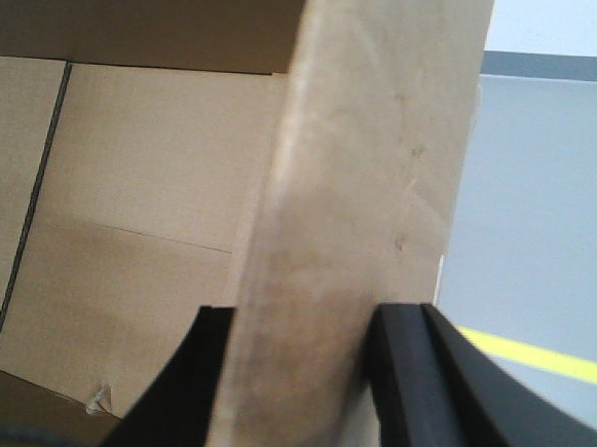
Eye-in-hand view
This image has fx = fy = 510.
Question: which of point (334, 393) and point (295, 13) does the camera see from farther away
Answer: point (295, 13)

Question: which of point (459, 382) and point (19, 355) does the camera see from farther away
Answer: point (19, 355)

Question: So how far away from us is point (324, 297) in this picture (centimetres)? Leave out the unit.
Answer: 8.8

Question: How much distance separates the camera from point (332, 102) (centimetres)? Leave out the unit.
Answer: 8.7

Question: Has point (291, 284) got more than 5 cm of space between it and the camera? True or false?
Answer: true

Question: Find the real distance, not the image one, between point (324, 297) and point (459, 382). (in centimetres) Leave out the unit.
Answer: 2.6

